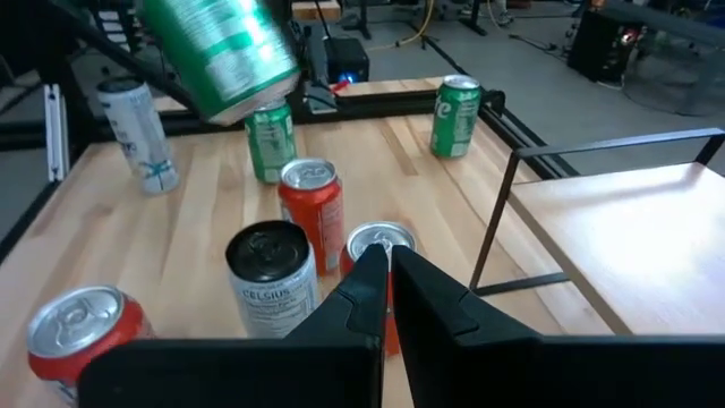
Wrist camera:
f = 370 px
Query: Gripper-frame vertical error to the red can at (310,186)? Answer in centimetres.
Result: Down: 5.5 cm
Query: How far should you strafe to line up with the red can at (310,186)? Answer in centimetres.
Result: Left: 5.8 cm
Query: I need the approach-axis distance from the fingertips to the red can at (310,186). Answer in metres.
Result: Roughly 0.239 m
